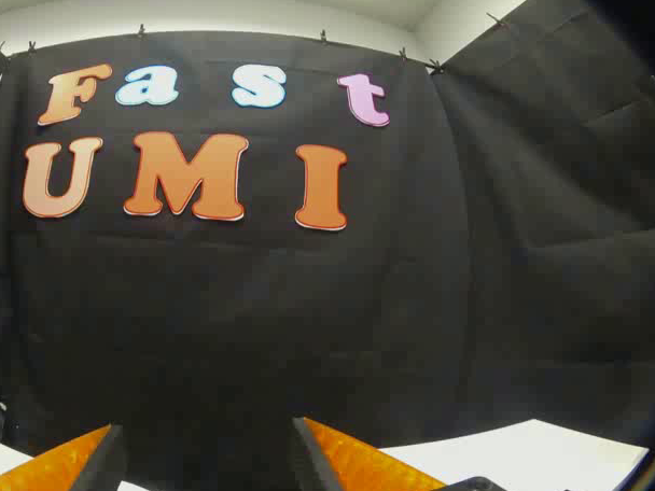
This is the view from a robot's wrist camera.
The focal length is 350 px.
- range to the black cloth wall at pixel 211,337: 101 cm
- range to the point at 473,275: 128 cm
- range to the point at 278,423: 101 cm
- range to the point at 184,464: 93 cm
- range to the point at 308,234: 112 cm
- range to the point at 323,289: 111 cm
